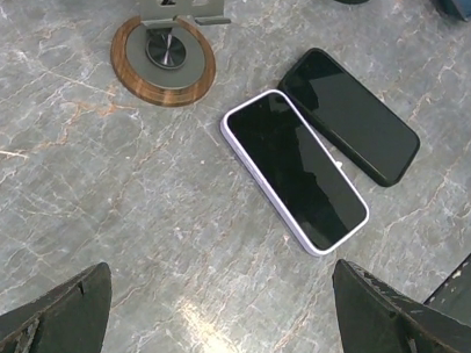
Operator: If the camera turned away from the black phone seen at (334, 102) by mistake, from which edge of the view would the black phone leave, left or right?
Robot: right
Operator: To set a cup down as far from the black phone as possible, which side of the image should it go on, right or left?
Robot: left
